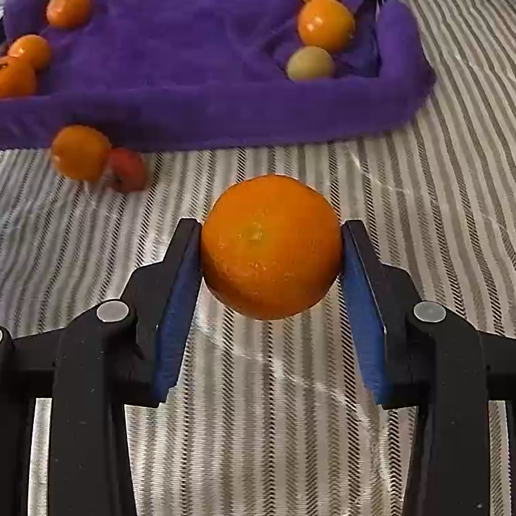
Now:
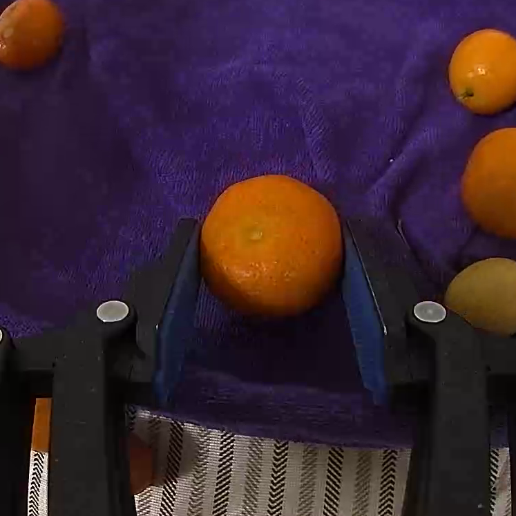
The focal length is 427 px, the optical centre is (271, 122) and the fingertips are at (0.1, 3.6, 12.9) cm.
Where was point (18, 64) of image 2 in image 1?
[64, 22]
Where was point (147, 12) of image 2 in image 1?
out of view
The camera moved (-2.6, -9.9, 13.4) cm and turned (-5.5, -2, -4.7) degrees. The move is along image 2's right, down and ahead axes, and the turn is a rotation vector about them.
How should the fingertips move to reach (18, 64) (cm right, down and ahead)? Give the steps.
Same point in image 1: (64, 22)
Lens distortion: too large to triangulate
Depth by eye ≈ 18.9 cm
Right of the camera ≈ -12.9 cm
Down from the camera ≈ -3.0 cm
From the fingertips = (right, down, depth) − fingertips = (-12.9, -3.0, 18.9) − (0.1, 3.6, 12.9) = (-13.0, -6.6, 6.0) cm
Between the fingers? no
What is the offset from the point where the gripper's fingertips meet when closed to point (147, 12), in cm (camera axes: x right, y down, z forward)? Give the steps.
Same point in image 1: out of view, so can't triangulate
Depth by eye ≈ 20.8 cm
Right of the camera ≈ -6.4 cm
Down from the camera ≈ -5.7 cm
From the fingertips = (right, down, depth) − fingertips = (-6.4, -5.7, 20.8) − (0.1, 3.6, 12.9) = (-6.5, -9.3, 7.9) cm
Between the fingers? no
